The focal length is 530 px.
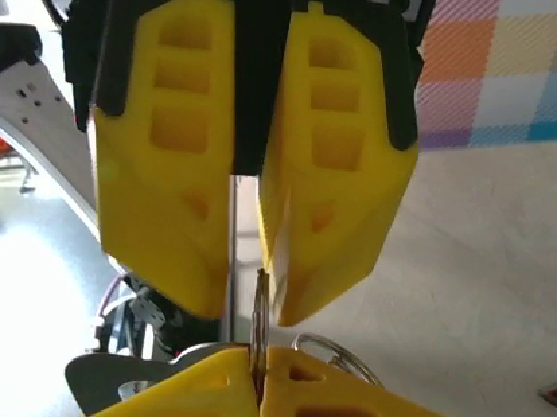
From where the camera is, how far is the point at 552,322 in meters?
0.55

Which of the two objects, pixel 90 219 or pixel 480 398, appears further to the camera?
pixel 480 398

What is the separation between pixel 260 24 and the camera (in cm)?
13.3

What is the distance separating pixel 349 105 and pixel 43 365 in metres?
0.55

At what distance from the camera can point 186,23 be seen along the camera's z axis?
0.11 metres

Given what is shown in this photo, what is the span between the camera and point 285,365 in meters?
0.09

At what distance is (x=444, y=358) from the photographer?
0.53 meters

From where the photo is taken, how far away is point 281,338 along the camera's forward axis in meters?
0.55

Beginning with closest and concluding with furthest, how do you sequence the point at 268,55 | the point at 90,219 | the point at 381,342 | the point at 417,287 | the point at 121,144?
1. the point at 121,144
2. the point at 268,55
3. the point at 90,219
4. the point at 381,342
5. the point at 417,287

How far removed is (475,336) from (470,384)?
0.05 metres

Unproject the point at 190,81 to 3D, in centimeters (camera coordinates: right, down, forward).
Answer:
(-1.7, -2.5, 10.2)

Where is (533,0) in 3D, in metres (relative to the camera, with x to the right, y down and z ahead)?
(0.314, -0.257, 0.653)

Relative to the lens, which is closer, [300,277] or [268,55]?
[300,277]

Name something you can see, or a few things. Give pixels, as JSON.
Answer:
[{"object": "keyring", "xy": [260, 308]}]

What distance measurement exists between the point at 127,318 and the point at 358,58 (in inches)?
20.98

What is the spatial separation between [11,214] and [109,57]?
2.306 ft

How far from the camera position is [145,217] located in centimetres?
9.0

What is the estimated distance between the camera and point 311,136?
98mm
